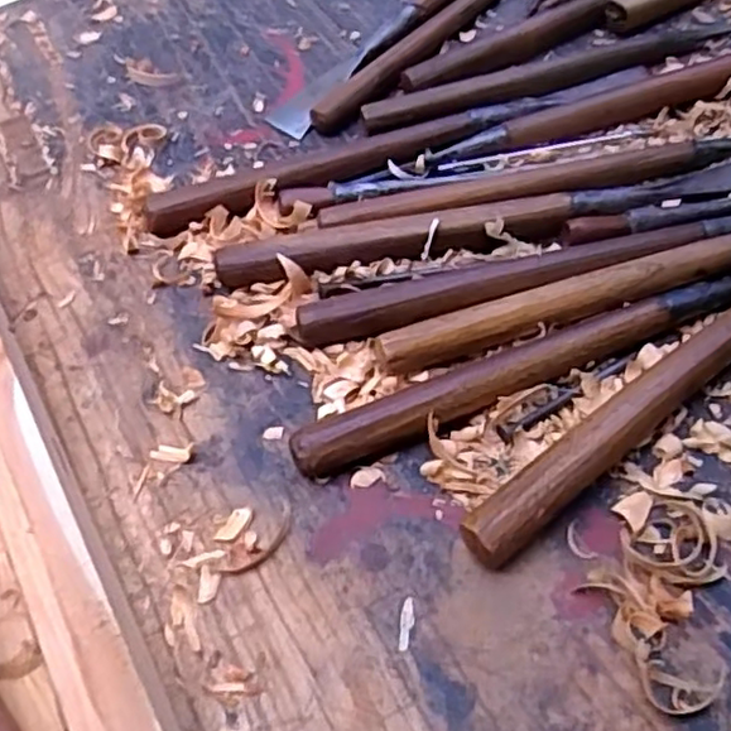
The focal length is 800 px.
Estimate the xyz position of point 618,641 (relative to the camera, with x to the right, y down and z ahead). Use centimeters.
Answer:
(7.8, 8.4, 24.7)

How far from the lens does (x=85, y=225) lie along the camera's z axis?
1.230 ft

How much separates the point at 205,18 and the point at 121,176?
0.14 meters

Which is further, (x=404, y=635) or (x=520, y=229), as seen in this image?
(x=520, y=229)

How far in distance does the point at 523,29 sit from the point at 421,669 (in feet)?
1.05

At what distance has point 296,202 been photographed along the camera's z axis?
35.1 centimetres

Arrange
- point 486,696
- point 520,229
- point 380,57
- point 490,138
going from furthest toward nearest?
point 380,57 → point 490,138 → point 520,229 → point 486,696

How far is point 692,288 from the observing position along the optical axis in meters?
0.31

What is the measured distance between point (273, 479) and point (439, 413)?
0.07 meters

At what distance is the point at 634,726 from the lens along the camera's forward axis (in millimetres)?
235

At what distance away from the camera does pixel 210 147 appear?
40.2cm

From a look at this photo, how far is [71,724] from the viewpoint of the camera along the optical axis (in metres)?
0.23

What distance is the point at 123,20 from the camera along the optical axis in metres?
0.48

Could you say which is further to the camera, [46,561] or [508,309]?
[508,309]

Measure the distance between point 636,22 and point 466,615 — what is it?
0.33 m

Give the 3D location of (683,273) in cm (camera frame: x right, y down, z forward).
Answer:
(12.7, -3.7, 31.1)

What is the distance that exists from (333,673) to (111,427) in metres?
0.13

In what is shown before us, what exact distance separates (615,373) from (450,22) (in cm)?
23.5

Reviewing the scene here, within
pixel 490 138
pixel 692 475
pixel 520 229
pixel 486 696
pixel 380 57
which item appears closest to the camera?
pixel 486 696

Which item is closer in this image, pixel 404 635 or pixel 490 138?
pixel 404 635

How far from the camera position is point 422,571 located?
267mm

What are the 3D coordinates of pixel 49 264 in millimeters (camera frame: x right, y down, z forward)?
(-142, -46, 363)

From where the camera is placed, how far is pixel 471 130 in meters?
0.37
